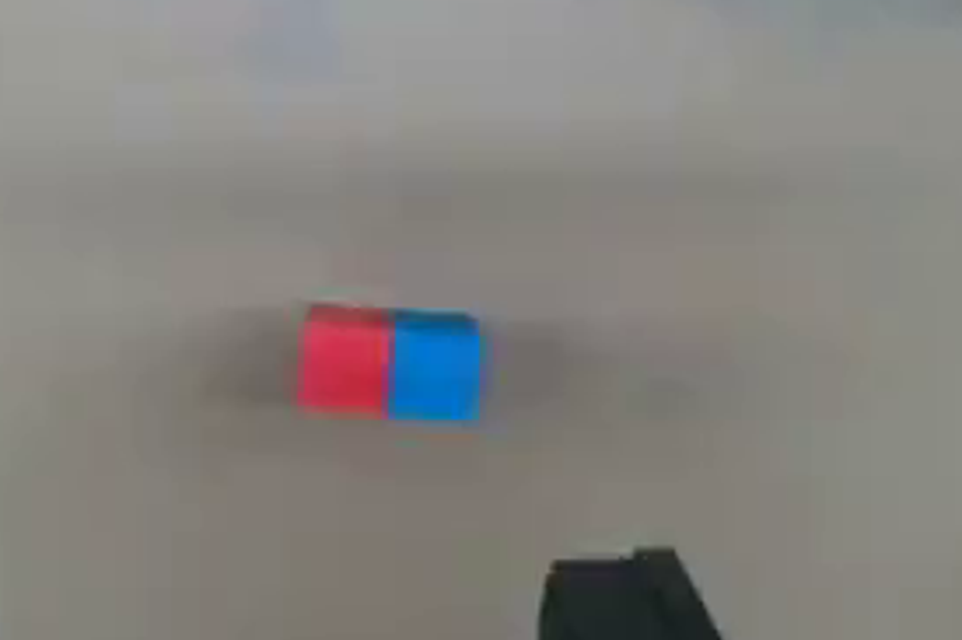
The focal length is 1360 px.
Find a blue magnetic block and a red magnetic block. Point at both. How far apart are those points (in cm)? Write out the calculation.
Blue magnetic block: pixel (435, 347), depth ≈ 52.3 cm
Red magnetic block: pixel (344, 340), depth ≈ 52.0 cm
Gap across the image ≈ 3.5 cm
Depth gap = 52.3 − 52.0 = 0.3 cm
Total distance = √(gap across the image² + depth gap²) = √(3.5² + 0.3²) = 3.5 cm
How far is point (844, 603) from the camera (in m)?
0.57
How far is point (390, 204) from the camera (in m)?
0.55
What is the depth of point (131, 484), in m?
0.57
